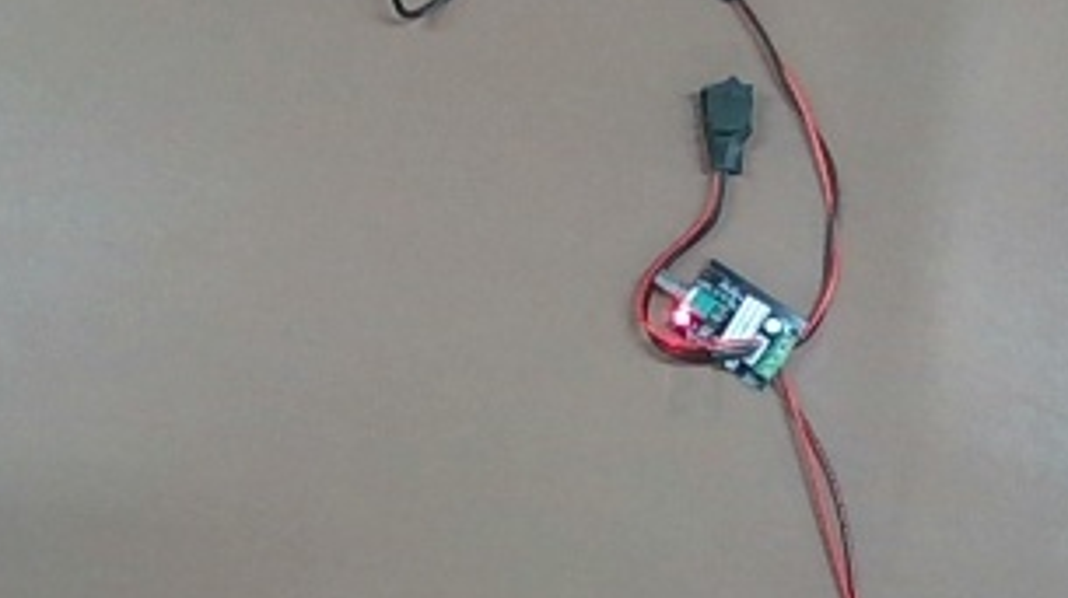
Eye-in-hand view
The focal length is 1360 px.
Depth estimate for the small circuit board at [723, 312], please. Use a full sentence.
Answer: Seen from the camera, the small circuit board at [723, 312] lies at a depth of 56.6 cm.
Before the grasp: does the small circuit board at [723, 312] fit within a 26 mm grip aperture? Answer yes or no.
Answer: no
